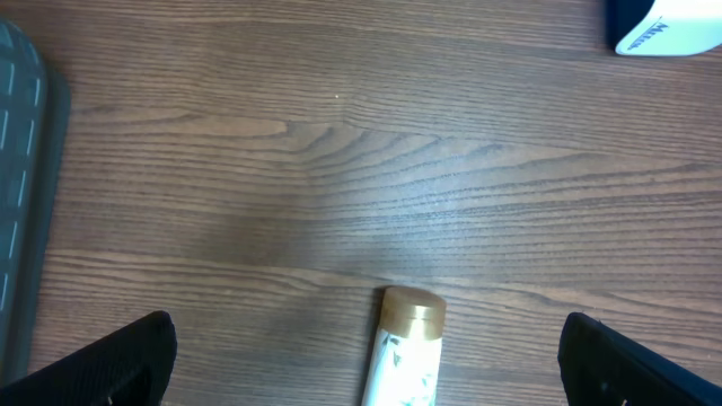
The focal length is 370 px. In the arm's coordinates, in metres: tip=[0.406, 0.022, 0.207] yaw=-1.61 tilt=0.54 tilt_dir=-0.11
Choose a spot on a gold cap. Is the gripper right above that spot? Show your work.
Gold cap: at (412, 308)
Where the gripper would land: (349, 265)
Error right in the image: about 0.044 m
Error up in the image: about -0.025 m
Image right, in the arm's axes = (cos(yaw), sin(yaw)) = (cos(-1.61), sin(-1.61)) = (-0.039, -0.999)
Image up, in the arm's axes = (-sin(yaw), cos(yaw)) = (0.999, -0.039)
Move = error right * image right + error up * image up = 0.044 * (-0.039, -0.999) + (-0.025) * (0.999, -0.039) = (-0.027, -0.043) m
Target = tip + move = (0.406, 0.022) + (-0.027, -0.043) = (0.379, -0.021) m
Distance to move = sqrt((-0.027)^2 + (-0.043)^2) = 0.051 m
Lined up (within 0.02 m)? 0.051 >= 0.02, so no
